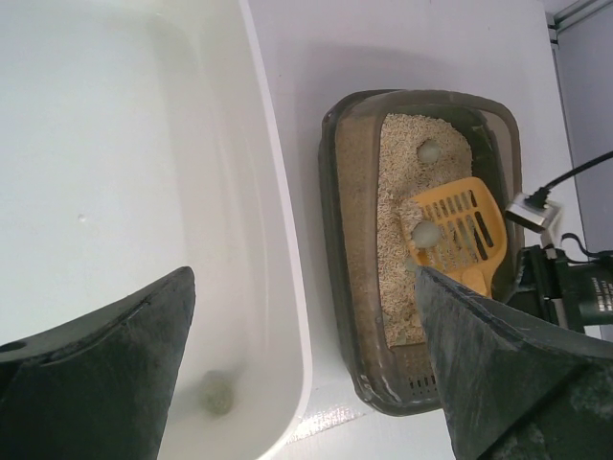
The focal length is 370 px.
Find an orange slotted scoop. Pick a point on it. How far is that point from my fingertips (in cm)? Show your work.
Where the fingertips would meet: pixel (303, 277), depth: about 14.9 cm
Orange slotted scoop: pixel (469, 253), depth: about 41.6 cm
Forward = object depth - fingertip depth = 41.6 - 14.9 = 26.7 cm
Right of the fingertips: about 18.2 cm
Down from the fingertips: about 0.7 cm
Total distance = sqrt(forward^2 + right^2 + down^2) = sqrt(26.7^2 + 18.2^2 + 0.7^2) = 32.3 cm
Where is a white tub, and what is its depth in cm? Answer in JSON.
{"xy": [141, 162], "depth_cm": 35.9}
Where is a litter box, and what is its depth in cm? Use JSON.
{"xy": [395, 380], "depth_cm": 36.4}
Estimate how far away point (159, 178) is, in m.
0.365
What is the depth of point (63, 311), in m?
0.321
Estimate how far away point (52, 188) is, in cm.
32.6
